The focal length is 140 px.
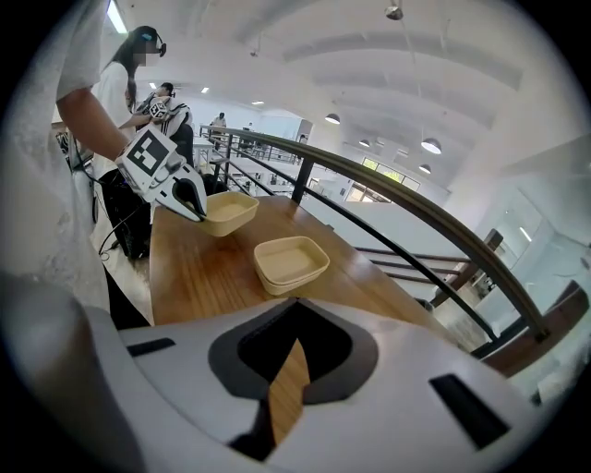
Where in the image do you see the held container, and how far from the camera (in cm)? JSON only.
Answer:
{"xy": [227, 212], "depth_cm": 39.5}

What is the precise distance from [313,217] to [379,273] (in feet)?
1.213

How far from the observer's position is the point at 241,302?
0.252 meters

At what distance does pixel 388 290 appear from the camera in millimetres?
402

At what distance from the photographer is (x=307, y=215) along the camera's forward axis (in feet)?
2.117

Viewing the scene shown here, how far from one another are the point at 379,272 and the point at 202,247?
57.4 cm

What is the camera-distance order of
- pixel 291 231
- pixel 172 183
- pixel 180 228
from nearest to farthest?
1. pixel 172 183
2. pixel 180 228
3. pixel 291 231

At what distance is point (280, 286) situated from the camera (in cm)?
27.2

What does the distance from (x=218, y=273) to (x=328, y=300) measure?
0.265 metres

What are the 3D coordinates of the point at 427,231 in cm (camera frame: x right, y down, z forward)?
(183.6, 0.7, 156.4)

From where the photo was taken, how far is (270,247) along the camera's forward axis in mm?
347

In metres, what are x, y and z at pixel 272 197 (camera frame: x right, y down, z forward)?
(-0.127, -0.176, 0.712)

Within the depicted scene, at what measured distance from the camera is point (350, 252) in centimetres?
50.7

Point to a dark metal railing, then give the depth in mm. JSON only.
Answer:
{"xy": [416, 200], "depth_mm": 426}

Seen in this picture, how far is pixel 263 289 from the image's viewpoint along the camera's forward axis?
0.291 meters

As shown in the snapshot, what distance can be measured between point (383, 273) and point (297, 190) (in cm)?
66.8

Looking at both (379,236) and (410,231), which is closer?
(379,236)

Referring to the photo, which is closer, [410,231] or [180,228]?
[180,228]

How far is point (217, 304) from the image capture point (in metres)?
0.232
